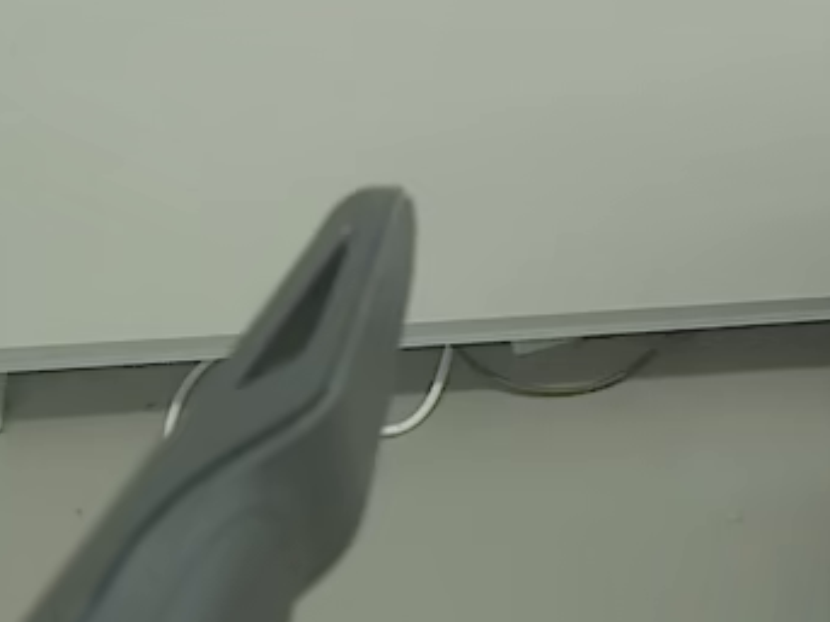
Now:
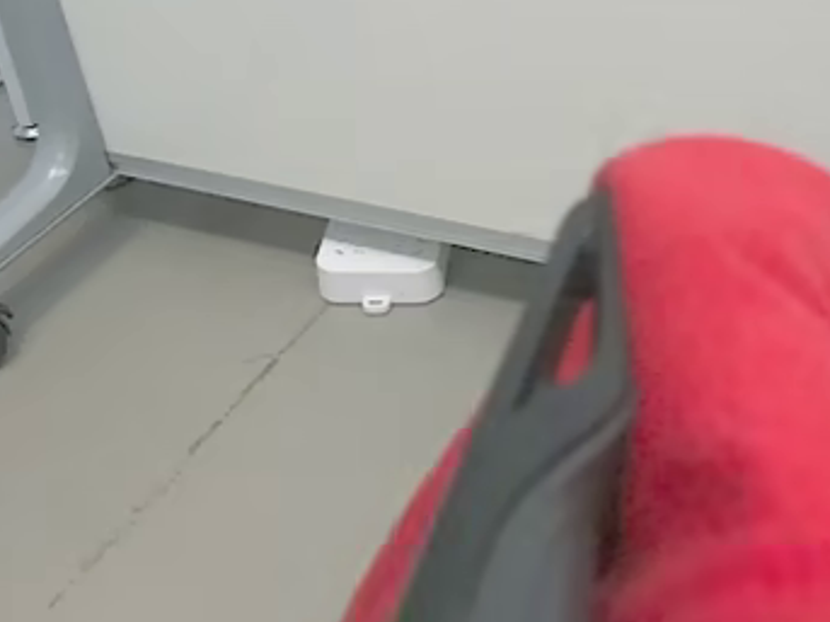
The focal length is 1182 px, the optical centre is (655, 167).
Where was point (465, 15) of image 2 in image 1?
out of view
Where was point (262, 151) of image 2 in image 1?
out of view
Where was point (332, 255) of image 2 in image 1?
out of view
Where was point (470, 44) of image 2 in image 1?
out of view
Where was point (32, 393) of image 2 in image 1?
out of view
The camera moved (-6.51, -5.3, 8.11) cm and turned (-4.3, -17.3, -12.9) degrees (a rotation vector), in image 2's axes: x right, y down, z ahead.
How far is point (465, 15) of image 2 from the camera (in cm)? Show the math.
In image 1: out of view, so can't triangulate
Estimated depth ≈ 71.7 cm
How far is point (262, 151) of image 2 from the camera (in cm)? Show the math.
In image 1: out of view, so can't triangulate
Estimated depth ≈ 83.7 cm
